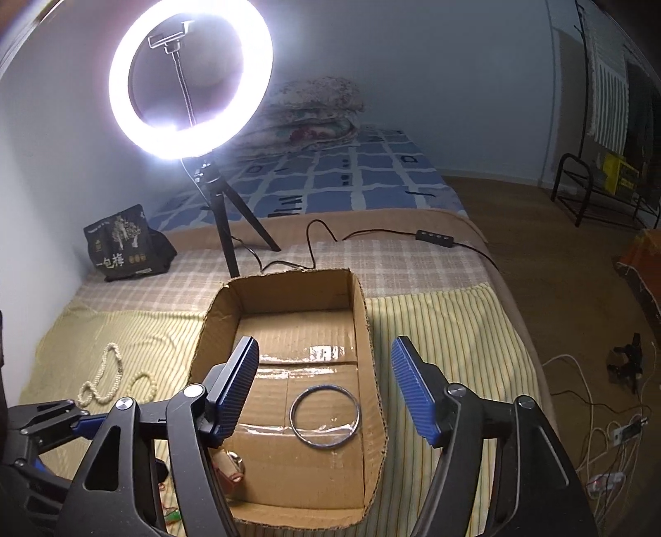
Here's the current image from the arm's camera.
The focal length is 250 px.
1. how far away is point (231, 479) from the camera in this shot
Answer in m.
0.171 metres.
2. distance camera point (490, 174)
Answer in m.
1.393 metres.
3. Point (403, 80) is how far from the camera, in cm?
109.4 centimetres.
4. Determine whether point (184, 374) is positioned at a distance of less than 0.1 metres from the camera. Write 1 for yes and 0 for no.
0
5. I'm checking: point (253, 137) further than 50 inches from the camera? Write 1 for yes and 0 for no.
0
